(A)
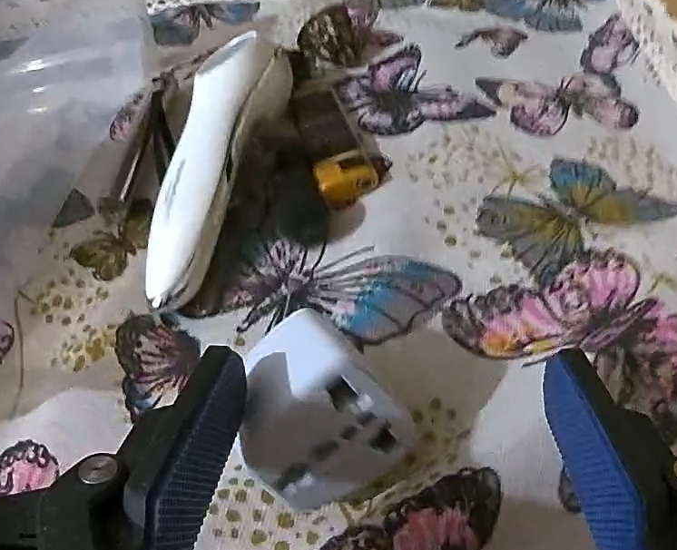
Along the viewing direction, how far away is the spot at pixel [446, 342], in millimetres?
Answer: 163 millimeters.
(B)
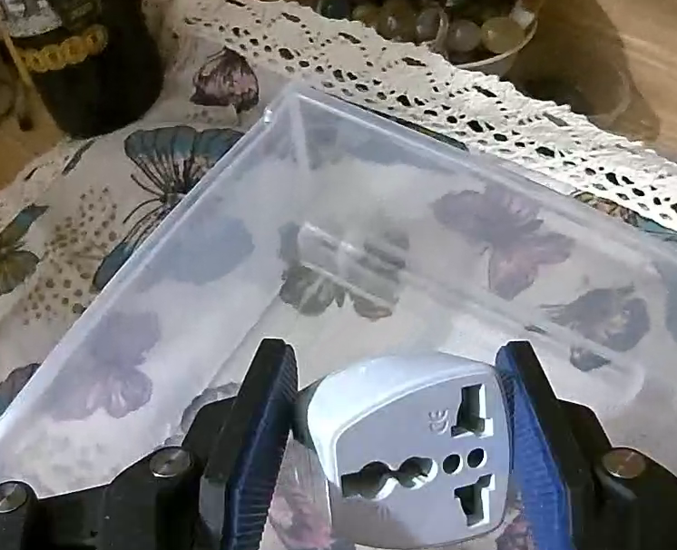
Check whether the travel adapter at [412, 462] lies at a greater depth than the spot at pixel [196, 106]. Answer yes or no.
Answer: No.
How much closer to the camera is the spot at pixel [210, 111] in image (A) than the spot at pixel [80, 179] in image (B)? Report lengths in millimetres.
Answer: 40 millimeters.
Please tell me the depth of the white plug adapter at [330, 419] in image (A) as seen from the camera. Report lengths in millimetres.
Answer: 128 millimeters.
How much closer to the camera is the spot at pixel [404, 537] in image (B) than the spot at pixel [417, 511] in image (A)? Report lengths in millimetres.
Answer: 21 millimeters.
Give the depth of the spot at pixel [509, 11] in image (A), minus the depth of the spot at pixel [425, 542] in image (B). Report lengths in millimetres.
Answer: 204 millimeters.
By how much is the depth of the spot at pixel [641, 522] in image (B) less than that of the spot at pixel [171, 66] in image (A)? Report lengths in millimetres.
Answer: 251 millimeters.
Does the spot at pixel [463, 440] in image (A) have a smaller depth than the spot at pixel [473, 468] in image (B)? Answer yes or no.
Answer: No.
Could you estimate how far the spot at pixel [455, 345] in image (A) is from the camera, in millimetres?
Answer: 162 millimeters.
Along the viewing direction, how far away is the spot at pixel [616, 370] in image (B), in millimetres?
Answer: 187 millimeters.
